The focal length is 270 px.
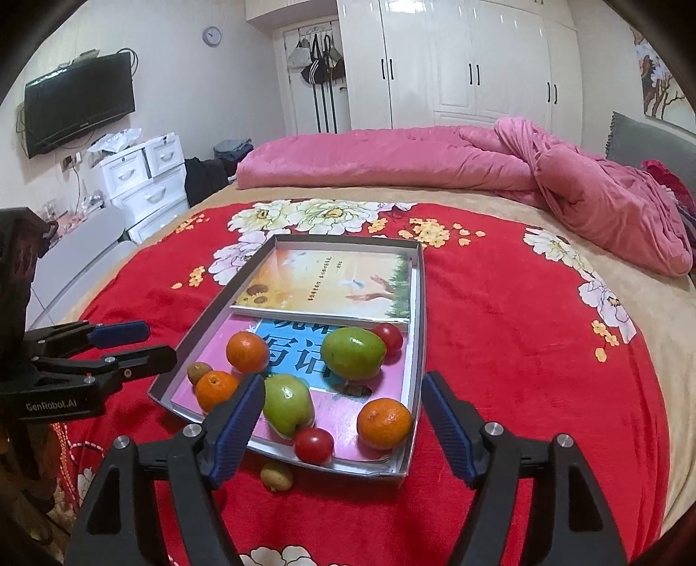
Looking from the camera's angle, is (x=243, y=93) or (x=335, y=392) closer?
(x=335, y=392)

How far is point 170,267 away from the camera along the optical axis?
0.394 metres

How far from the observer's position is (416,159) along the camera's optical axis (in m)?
0.623

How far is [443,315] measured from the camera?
27.5 cm

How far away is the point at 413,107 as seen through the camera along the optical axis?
193.0 cm

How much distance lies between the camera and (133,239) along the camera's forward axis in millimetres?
1011

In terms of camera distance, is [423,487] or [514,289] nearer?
[423,487]

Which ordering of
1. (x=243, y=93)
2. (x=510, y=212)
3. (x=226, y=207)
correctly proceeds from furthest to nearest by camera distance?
(x=243, y=93) → (x=226, y=207) → (x=510, y=212)

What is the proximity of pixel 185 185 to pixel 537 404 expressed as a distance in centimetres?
178.6

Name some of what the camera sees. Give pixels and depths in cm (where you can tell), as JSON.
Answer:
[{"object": "orange", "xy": [213, 390], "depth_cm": 18.2}, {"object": "brown fruit", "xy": [276, 475], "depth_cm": 15.3}, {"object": "kiwi", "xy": [199, 371]}]

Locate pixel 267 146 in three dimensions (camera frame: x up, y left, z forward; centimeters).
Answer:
(55.5, 27.3, 78.8)

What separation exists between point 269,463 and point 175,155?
1.681 meters

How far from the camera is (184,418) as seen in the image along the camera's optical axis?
168mm

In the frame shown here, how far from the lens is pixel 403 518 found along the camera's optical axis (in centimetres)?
13.3

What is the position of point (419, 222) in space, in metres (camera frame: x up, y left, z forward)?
(0.144, -0.130, 0.439)

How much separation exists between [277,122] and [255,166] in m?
2.624

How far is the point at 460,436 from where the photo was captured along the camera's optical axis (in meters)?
0.073

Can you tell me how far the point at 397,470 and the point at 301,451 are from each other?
6.6cm
